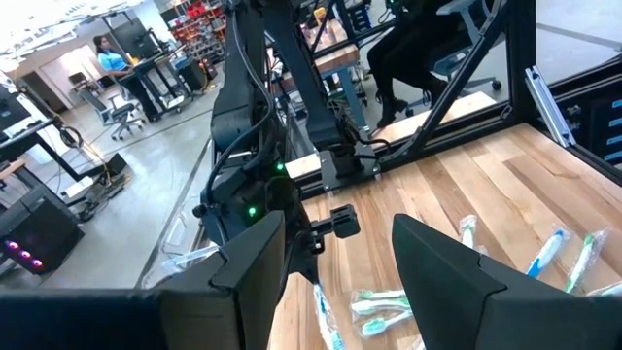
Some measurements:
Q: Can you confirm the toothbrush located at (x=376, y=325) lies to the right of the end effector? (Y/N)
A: Y.
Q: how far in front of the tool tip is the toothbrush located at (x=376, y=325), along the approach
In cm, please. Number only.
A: 22.5
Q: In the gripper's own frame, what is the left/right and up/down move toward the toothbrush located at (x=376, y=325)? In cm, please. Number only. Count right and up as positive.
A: [7.3, -26.7]
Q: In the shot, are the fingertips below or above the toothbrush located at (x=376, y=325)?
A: Above.
